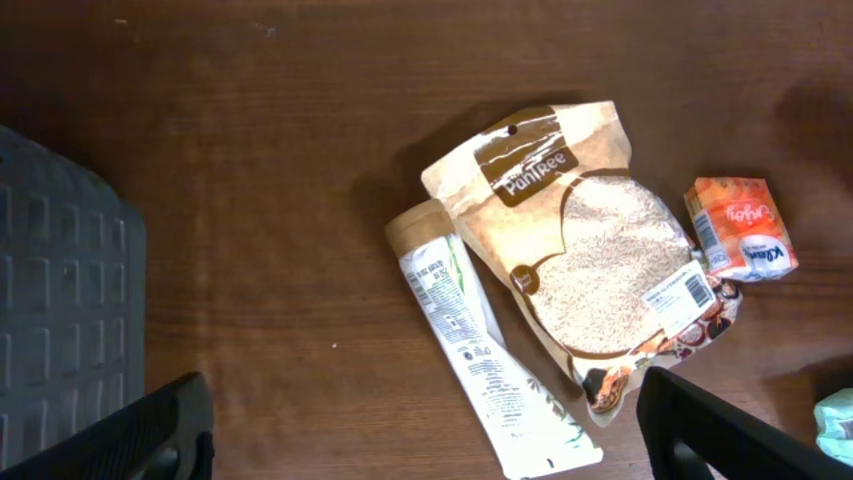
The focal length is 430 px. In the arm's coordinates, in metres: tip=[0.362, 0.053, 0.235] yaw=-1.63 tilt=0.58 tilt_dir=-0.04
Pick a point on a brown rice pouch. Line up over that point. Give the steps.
Brown rice pouch: at (576, 235)
Spot straight below the gripper: (428, 326)
Offset right in the picture ≈ 0.111 m
Offset up in the picture ≈ 0.070 m
Picture right, in the arm's axes = (cos(yaw), sin(yaw)) = (cos(-1.63), sin(-1.63)) = (-0.059, -0.998)
Picture up, in the arm's axes = (-sin(yaw), cos(yaw)) = (0.998, -0.059)
Move = offset right * picture right + offset up * picture up = 0.111 * (-0.059, -0.998) + 0.070 * (0.998, -0.059) = (0.063, -0.115) m
Goal = tip + move = (0.362, 0.053) + (0.063, -0.115) = (0.425, -0.062) m
Length of the move = sqrt(0.063^2 + (-0.115)^2) = 0.131 m
Lined up to begin with (within 0.02 m)? 0.131 >= 0.02, so no
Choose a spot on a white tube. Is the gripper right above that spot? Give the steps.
White tube: at (543, 446)
Spot straight below the gripper: (428, 326)
Offset right in the picture ≈ 0.081 m
Offset up in the picture ≈ -0.080 m
Picture right, in the arm's axes = (cos(yaw), sin(yaw)) = (cos(-1.63), sin(-1.63)) = (-0.059, -0.998)
Picture up, in the arm's axes = (-sin(yaw), cos(yaw)) = (0.998, -0.059)
Move = offset right * picture right + offset up * picture up = 0.081 * (-0.059, -0.998) + (-0.080) * (0.998, -0.059) = (-0.085, -0.076) m
Goal = tip + move = (0.362, 0.053) + (-0.085, -0.076) = (0.277, -0.023) m
Length of the move = sqrt((-0.085)^2 + (-0.076)^2) = 0.114 m
Lined up (within 0.02 m)? 0.114 >= 0.02, so no
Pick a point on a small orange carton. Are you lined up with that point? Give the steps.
Small orange carton: at (739, 226)
Spot straight below the gripper: (428, 326)
Offset right in the picture ≈ 0.224 m
Offset up in the picture ≈ 0.075 m
Picture right, in the arm's axes = (cos(yaw), sin(yaw)) = (cos(-1.63), sin(-1.63)) = (-0.059, -0.998)
Picture up, in the arm's axes = (-sin(yaw), cos(yaw)) = (0.998, -0.059)
Move = offset right * picture right + offset up * picture up = 0.224 * (-0.059, -0.998) + 0.075 * (0.998, -0.059) = (0.062, -0.228) m
Goal = tip + move = (0.362, 0.053) + (0.062, -0.228) = (0.424, -0.175) m
Length of the move = sqrt(0.062^2 + (-0.228)^2) = 0.236 m
Lined up (within 0.02 m)? 0.236 >= 0.02, so no
